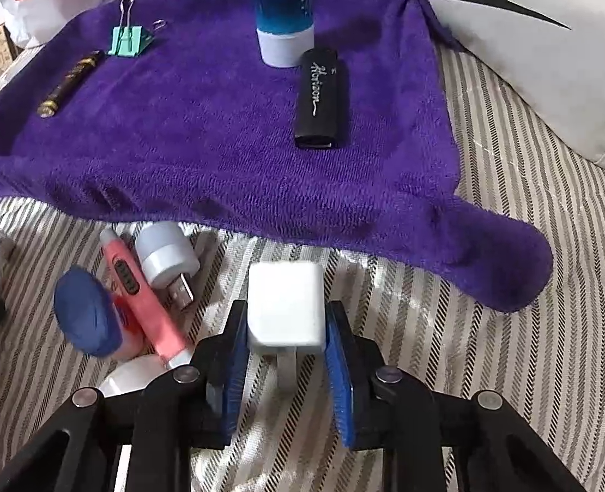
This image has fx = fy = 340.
How far back from the lens is the white charger plug at pixel (x=285, y=304)? Reply in plain English.
Estimated at 10.4 cm.
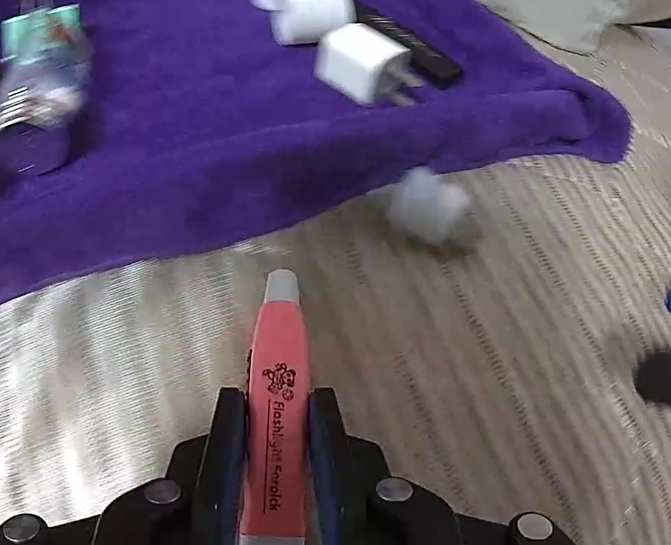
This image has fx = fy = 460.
How far back from the lens is the purple towel at pixel (x=205, y=101)? Reply in plain English.
Estimated at 18.2 cm.
